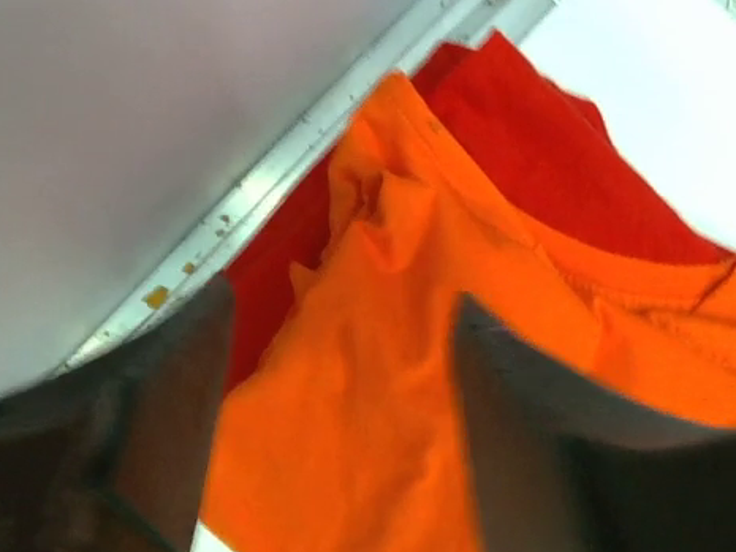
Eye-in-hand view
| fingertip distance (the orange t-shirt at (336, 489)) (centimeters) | 12.9 |
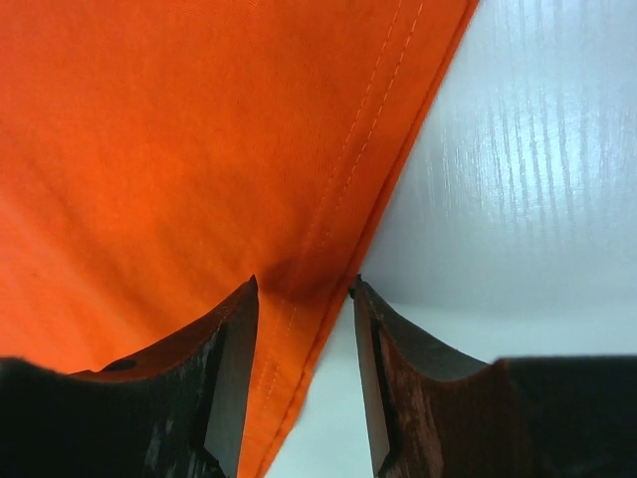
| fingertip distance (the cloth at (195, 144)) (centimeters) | 6.9 |
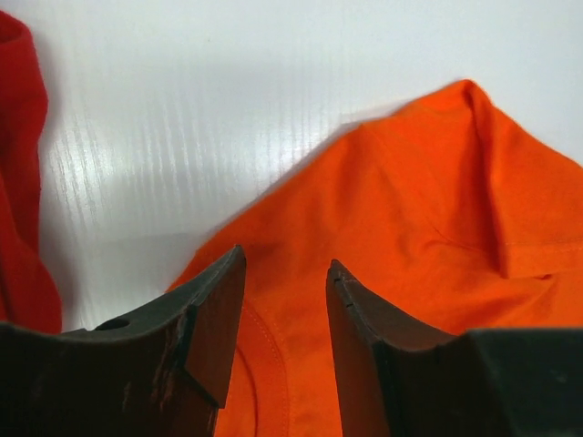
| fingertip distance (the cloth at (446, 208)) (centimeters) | 10.5 |
